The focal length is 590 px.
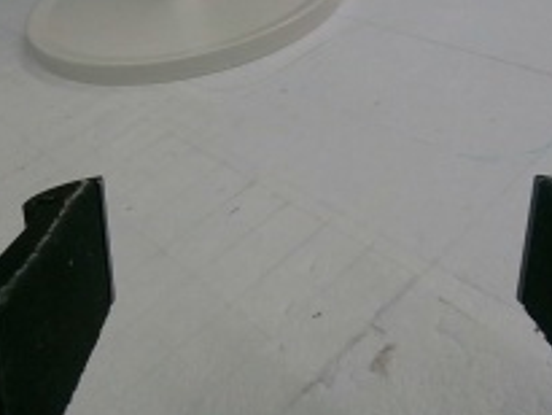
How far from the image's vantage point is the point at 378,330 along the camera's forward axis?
177mm

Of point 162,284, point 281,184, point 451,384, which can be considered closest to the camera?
point 451,384

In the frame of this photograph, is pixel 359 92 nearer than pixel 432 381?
No

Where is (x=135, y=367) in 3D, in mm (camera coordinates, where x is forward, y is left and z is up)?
(179, 43, -49)

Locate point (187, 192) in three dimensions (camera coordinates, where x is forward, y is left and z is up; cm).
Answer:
(23.6, 3.6, 0.6)

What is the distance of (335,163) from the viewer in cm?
23.8

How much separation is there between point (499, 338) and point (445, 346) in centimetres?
1.5

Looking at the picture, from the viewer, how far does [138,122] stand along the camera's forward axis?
0.924ft

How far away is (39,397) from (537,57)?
0.875ft

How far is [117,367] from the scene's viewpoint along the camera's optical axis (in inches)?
7.07

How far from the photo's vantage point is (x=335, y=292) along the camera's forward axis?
0.623 feet

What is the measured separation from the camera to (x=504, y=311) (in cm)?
17.6

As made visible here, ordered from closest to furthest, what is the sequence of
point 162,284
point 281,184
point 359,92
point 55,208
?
point 55,208 < point 162,284 < point 281,184 < point 359,92

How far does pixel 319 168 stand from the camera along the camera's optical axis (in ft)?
0.776

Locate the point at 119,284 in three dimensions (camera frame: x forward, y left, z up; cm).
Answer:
(20.5, 5.5, -2.7)

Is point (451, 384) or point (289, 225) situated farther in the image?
point (289, 225)

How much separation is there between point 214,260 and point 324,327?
0.160 feet

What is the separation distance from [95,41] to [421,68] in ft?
0.602

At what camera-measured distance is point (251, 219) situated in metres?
0.220

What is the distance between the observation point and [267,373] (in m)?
0.171

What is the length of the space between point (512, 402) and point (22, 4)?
42.2 cm

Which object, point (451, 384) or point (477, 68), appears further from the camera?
point (477, 68)
